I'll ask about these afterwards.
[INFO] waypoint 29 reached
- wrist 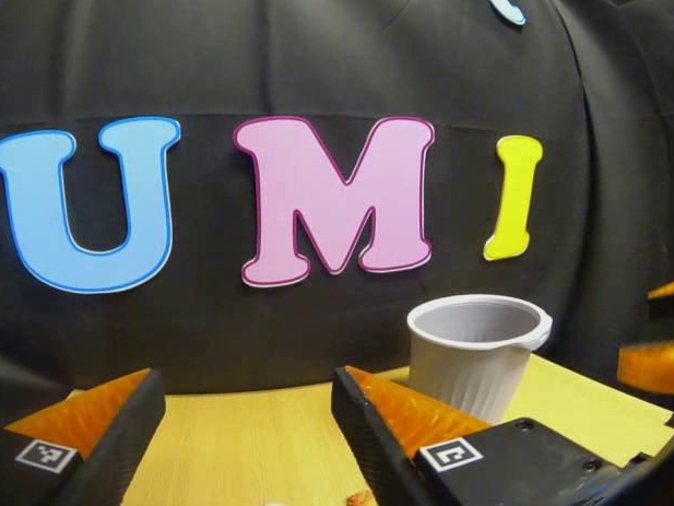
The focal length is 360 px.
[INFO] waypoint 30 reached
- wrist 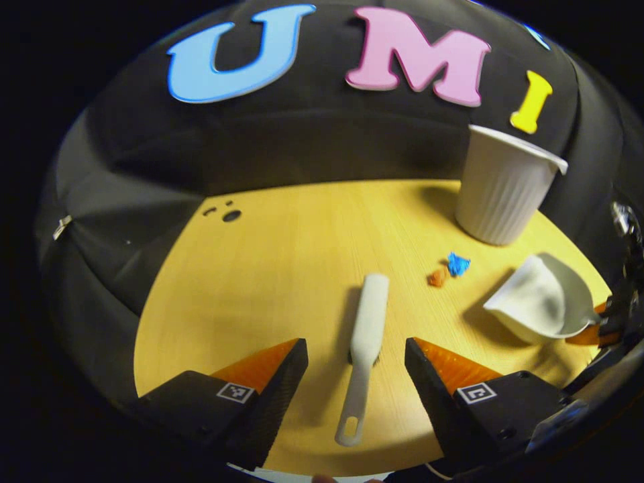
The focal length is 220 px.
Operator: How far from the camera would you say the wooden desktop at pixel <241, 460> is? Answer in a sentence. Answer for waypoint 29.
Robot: The camera is 0.497 meters from the wooden desktop at pixel <241, 460>.
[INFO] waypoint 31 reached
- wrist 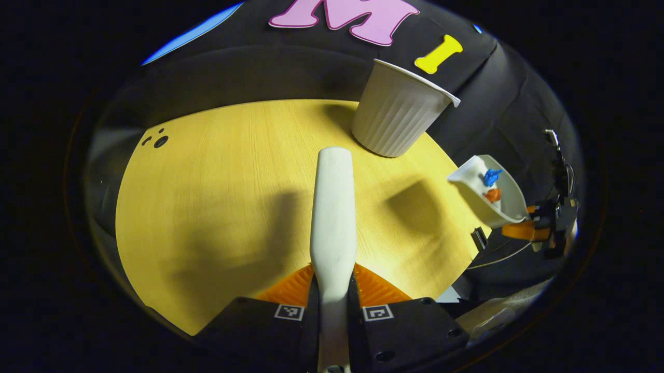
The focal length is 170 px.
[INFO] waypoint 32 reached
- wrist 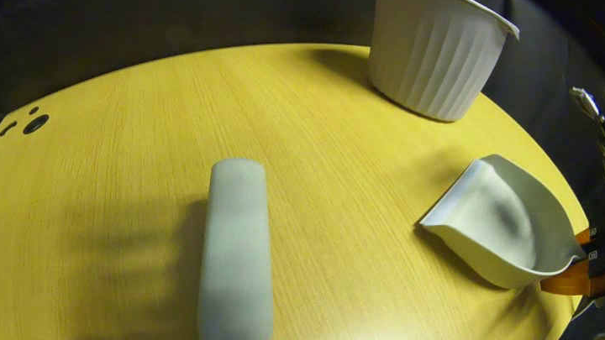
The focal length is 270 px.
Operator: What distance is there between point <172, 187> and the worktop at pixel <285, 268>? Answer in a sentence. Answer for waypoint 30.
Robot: It's about 0.519 meters.
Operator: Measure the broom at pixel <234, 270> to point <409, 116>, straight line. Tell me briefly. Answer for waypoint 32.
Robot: 0.316 meters or so.
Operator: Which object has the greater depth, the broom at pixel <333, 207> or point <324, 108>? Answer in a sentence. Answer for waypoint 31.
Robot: Point <324, 108> is the more distant one.
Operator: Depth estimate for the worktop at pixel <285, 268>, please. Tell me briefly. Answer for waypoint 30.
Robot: Maybe 0.384 meters.
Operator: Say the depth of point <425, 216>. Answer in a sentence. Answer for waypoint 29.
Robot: It's about 0.681 meters away.
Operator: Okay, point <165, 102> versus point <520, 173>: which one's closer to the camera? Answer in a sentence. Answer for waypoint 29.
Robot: Point <165, 102> is closer to the camera.
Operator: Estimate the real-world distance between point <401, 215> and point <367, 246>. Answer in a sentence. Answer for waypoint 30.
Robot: My estimate is 0.144 meters.
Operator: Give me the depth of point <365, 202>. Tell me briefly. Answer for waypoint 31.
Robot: Roughly 0.287 meters from the viewpoint.
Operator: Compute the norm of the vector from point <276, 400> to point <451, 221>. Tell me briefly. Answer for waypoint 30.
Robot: Somewhere around 0.506 meters.
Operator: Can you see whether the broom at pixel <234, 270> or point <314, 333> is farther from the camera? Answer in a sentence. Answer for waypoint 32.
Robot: That would be point <314, 333>.
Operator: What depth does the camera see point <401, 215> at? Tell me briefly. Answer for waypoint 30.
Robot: 0.469 meters, roughly.
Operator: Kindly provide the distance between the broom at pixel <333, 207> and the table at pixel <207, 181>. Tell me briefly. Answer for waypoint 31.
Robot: Close to 0.252 meters.
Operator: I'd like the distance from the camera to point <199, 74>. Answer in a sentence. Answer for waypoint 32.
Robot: It's about 0.343 meters away.
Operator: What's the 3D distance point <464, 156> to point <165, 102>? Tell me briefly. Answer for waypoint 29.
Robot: Close to 0.597 meters.
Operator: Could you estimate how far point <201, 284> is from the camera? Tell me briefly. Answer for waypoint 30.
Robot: Roughly 0.373 meters from the viewpoint.
